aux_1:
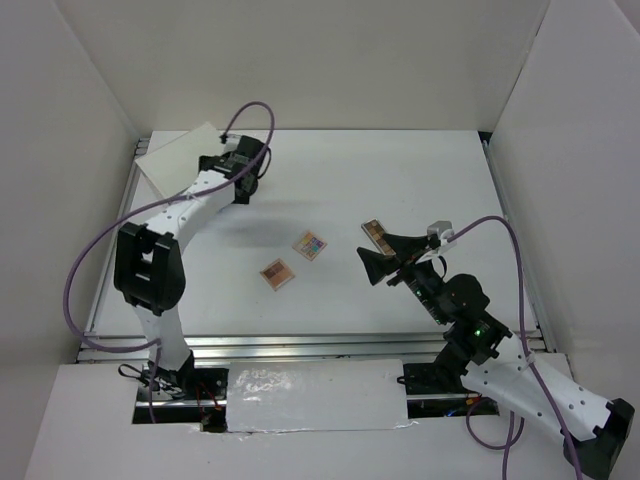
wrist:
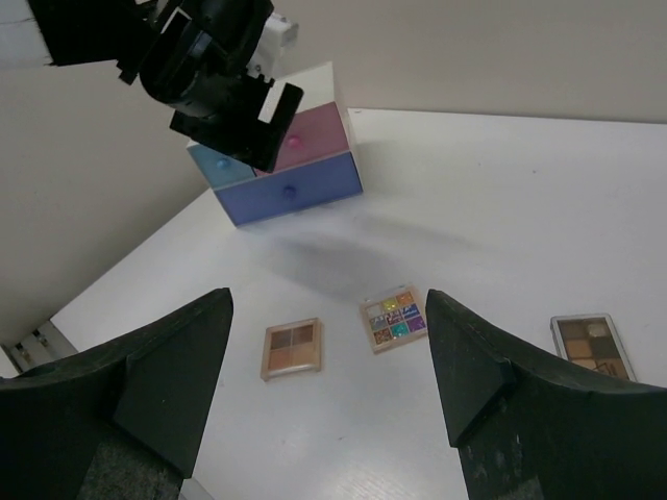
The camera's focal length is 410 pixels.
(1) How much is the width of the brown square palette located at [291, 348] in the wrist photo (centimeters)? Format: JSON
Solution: {"value_cm": 7.1}
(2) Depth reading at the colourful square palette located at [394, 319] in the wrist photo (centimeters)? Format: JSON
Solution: {"value_cm": 46.1}
